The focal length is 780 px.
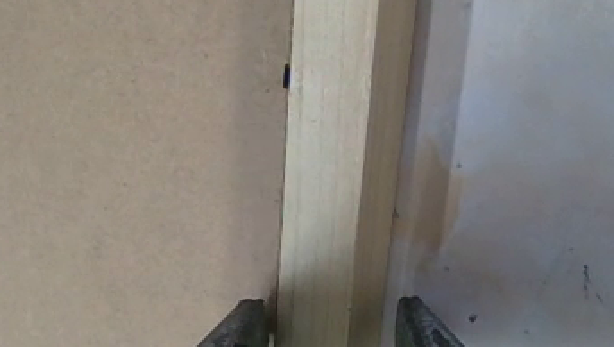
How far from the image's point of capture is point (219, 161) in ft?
0.52

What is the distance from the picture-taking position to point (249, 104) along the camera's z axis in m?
0.15

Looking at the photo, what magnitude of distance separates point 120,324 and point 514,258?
0.09 metres

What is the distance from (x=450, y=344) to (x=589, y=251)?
0.03 meters

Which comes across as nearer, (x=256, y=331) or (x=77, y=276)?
(x=256, y=331)

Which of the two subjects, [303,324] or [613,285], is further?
[303,324]

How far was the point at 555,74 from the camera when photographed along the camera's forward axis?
0.12m

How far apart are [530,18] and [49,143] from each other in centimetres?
11.0

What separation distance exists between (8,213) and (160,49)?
0.06 metres

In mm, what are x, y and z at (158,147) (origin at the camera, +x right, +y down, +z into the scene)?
(-31, -5, 164)

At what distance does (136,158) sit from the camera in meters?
0.17

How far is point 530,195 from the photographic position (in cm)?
13.0

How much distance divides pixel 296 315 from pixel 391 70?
51 mm

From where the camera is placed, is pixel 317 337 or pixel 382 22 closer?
pixel 382 22

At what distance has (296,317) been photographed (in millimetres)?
149

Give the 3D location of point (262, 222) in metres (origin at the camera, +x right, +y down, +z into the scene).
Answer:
(-0.009, 0.010, 0.156)

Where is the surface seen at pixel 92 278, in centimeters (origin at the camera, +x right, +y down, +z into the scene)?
(-4.9, 2.4, 18.0)

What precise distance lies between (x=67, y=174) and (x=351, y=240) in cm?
7.4

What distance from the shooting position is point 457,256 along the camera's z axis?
0.14 meters

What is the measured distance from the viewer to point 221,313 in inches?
6.55

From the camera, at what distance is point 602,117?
0.397ft

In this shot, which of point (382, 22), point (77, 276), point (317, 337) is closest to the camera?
point (382, 22)

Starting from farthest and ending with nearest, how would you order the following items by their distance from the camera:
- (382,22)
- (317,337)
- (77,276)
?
(77,276)
(317,337)
(382,22)
